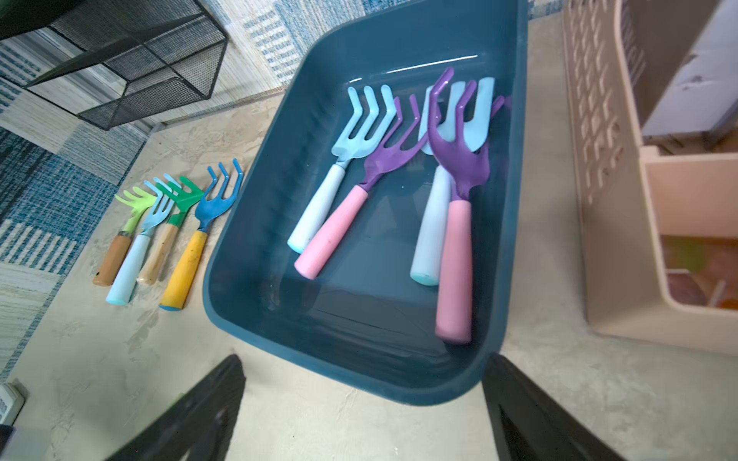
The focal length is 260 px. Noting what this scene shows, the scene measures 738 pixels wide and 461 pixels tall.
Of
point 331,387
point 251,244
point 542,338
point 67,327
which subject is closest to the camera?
point 542,338

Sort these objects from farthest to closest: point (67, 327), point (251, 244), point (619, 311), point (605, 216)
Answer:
point (67, 327), point (251, 244), point (605, 216), point (619, 311)

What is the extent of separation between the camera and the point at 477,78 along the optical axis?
0.299 metres

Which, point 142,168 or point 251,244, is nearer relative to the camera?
point 251,244

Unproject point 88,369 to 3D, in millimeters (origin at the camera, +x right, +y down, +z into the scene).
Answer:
(-401, 190, 375)

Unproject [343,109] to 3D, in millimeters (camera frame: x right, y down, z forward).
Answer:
(-30, -157, 365)

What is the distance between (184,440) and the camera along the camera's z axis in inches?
2.66

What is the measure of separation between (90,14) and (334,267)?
595 millimetres

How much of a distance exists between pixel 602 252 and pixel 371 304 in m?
0.170

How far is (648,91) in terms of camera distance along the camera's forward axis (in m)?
0.182

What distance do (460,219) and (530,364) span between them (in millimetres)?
108

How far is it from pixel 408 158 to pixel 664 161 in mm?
187

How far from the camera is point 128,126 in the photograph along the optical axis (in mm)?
637

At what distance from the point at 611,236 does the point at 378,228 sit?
0.178m

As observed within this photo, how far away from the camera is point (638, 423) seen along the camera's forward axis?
0.152 meters

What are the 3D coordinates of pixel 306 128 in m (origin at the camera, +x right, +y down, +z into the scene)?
(-0.075, -0.120, 0.332)

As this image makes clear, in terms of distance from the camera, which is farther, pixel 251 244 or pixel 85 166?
pixel 85 166

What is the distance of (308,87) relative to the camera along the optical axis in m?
0.332

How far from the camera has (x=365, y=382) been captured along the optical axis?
148 mm

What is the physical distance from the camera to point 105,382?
0.350 metres

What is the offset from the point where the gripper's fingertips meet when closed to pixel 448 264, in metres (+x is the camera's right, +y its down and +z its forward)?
(0.065, -0.024, 0.108)

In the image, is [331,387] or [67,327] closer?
[331,387]

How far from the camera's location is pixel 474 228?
8.98 inches

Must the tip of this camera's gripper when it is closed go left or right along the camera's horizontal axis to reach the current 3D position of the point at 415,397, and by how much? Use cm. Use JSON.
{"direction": "right", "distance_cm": 2.6}

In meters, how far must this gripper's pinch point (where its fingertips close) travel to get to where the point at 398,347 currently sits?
0.129

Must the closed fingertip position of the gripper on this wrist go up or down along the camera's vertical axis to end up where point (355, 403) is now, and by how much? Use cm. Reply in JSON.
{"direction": "down", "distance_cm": 8.6}

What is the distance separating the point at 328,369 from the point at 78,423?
42.2 cm
